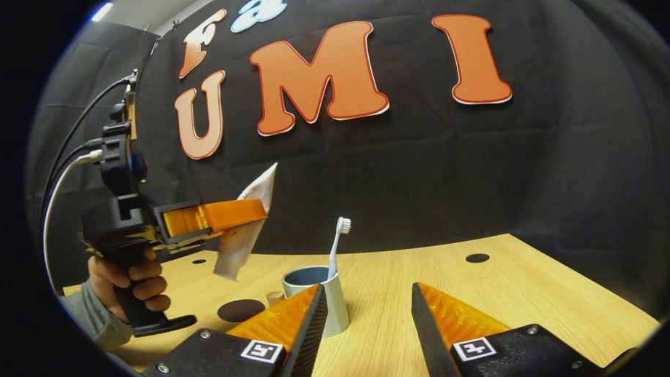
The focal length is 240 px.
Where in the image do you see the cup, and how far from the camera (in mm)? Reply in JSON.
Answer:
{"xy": [337, 307], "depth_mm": 273}

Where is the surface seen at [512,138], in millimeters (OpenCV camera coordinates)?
(426, -140, 435)

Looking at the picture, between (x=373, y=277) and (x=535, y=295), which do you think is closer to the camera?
(x=535, y=295)

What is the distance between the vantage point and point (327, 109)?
54.9 centimetres

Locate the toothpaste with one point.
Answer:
[246, 228]

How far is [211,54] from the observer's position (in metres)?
0.613

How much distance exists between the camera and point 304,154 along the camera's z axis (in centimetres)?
60.8

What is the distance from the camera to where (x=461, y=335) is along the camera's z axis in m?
0.071

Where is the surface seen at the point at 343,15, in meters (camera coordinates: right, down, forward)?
(0.003, -0.522, 0.459)

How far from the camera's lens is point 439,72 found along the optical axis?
446 millimetres

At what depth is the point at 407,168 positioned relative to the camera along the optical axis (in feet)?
1.782

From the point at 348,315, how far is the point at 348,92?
532mm

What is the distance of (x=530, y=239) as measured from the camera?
1.578 feet

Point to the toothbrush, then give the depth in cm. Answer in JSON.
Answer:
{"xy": [332, 264], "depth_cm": 29.9}

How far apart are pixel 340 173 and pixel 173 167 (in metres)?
0.711

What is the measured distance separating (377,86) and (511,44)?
39.6 cm

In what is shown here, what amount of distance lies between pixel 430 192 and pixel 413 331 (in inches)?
15.28

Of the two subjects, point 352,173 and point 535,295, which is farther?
point 352,173

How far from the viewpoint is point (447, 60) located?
16.84 inches

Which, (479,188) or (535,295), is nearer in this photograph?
(535,295)
